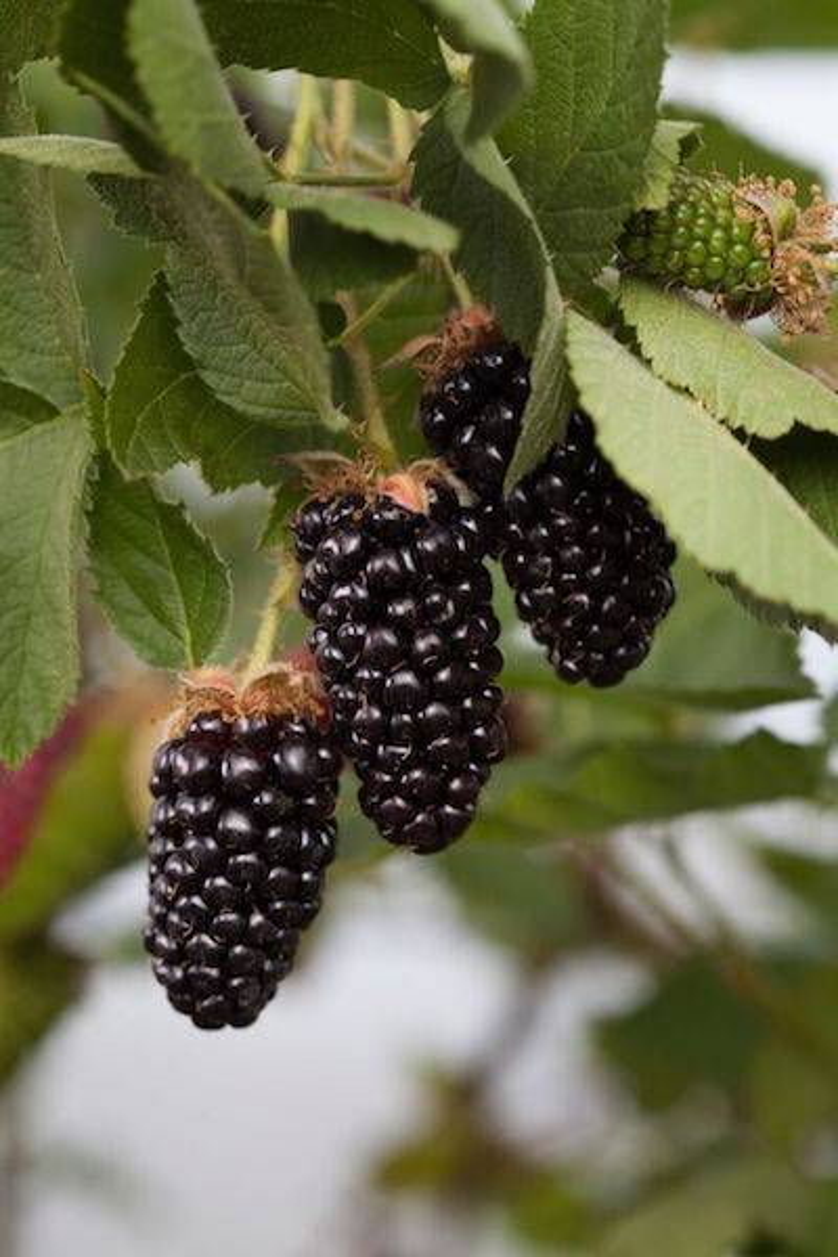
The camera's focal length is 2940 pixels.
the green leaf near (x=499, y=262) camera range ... 278 millimetres
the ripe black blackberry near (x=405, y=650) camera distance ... 277 millimetres
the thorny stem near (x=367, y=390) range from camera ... 295 millimetres
